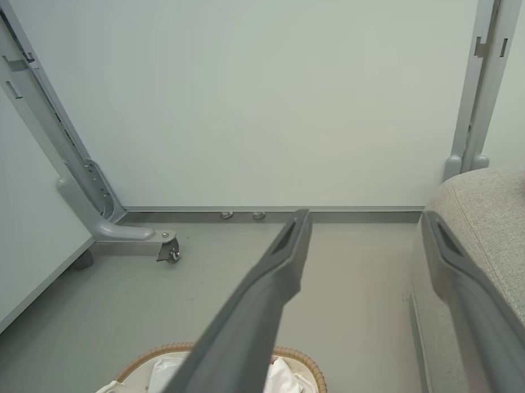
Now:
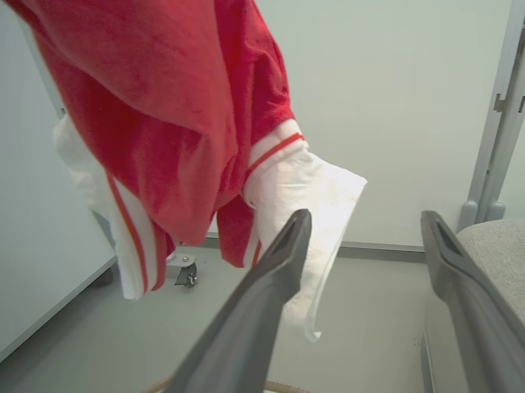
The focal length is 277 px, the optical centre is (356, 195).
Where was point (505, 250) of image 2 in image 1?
[486, 196]
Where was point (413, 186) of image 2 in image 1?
[394, 143]
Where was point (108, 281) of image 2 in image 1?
[89, 263]
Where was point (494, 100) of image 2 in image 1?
[475, 44]
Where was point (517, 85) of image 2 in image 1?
[498, 26]
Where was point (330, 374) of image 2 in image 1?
[321, 334]
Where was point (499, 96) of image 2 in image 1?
[480, 39]
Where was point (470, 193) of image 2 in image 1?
[453, 148]
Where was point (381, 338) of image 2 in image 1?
[370, 296]
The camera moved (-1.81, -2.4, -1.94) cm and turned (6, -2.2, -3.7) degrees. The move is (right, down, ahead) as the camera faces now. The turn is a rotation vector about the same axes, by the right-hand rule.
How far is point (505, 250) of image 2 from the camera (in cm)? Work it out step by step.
In image 1: (486, 196)
Lens distortion: small
Corrected for the turn = (486, 196) rotated by (-6, 2.2, 3.7) degrees = (499, 234)
Parallax in y = 234 - 250 = -16 px
Pixels from centre = 234 - 195 = 39 px
Depth = (focal length · move down - pixels from centre · move ahead) / parallax = (277 · (-2.4) - 39 · (-1.94)) / (-16) = (-664.8 - (-75.66)) / (-16) = -589.14 / (-16) = 36.8 cm
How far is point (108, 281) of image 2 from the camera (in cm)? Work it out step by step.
In image 1: (89, 263)
Lens distortion: too large to triangulate
Estimated depth ≈ 71.2 cm
